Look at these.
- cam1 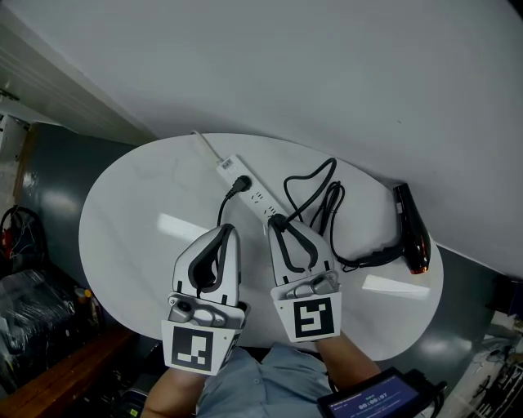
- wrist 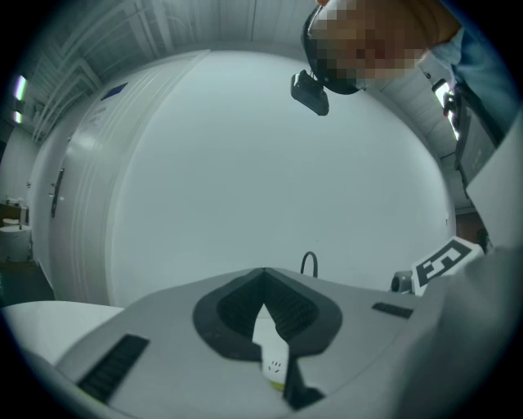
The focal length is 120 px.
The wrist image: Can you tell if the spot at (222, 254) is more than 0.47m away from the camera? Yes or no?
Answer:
no
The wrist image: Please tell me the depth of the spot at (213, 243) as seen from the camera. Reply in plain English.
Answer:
Its depth is about 0.294m.
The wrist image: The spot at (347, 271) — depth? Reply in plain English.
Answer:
That's 0.334m.
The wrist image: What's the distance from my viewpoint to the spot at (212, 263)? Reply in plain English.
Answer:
The camera is 0.287m from the spot at (212, 263).
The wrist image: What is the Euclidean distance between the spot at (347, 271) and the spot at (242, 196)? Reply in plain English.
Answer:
It comes to 0.414m.
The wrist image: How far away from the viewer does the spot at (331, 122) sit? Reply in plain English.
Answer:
Maybe 0.407m.
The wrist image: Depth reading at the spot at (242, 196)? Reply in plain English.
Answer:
I'd estimate 0.319m.
